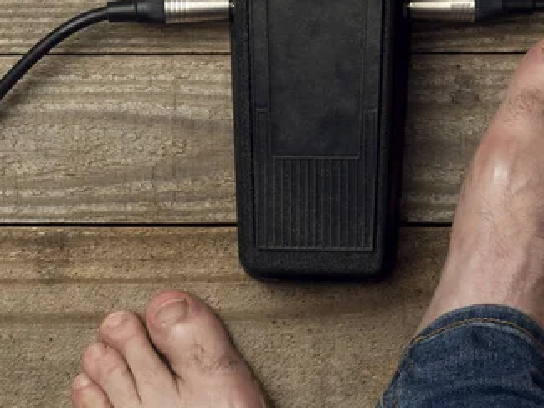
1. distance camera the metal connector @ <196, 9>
Approximately 37.6 inches.
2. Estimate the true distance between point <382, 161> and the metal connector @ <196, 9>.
Approximately 4.9 inches.
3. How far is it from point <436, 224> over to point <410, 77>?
Approximately 3.2 inches.
